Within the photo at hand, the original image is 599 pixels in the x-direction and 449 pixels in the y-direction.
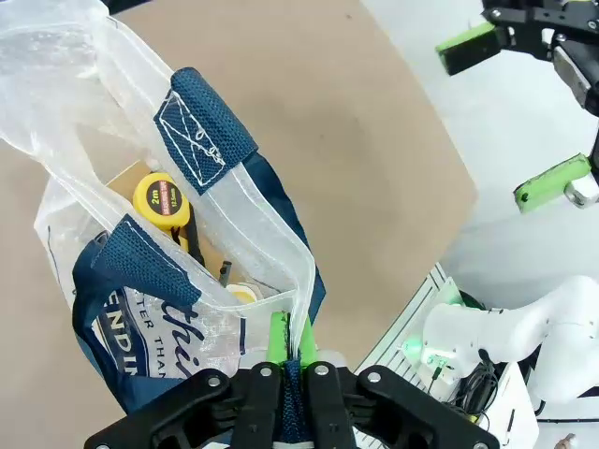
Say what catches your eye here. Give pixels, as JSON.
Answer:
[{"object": "yellow tape measure", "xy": [162, 197]}]

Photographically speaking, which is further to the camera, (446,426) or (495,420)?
(495,420)

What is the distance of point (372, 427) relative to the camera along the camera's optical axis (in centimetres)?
10.0

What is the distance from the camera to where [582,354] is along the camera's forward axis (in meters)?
0.427

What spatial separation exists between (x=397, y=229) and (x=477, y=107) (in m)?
0.497

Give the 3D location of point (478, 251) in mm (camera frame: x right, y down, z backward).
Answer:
(625, 32, -1118)

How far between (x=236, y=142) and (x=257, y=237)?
0.141 feet

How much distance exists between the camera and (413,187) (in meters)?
0.553

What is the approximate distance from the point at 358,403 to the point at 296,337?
0.038m

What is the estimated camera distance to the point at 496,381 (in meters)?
0.872

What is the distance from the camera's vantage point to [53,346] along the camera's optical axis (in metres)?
0.284

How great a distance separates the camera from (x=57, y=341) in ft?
0.941

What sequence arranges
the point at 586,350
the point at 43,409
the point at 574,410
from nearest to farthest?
the point at 43,409 → the point at 586,350 → the point at 574,410

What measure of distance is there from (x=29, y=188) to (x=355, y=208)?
42.8 centimetres

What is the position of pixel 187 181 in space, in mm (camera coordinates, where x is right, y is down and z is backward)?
(-50, -26, -136)

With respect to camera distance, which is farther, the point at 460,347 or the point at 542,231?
the point at 542,231

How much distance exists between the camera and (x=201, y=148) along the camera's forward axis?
5.05 inches

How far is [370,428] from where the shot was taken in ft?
0.333
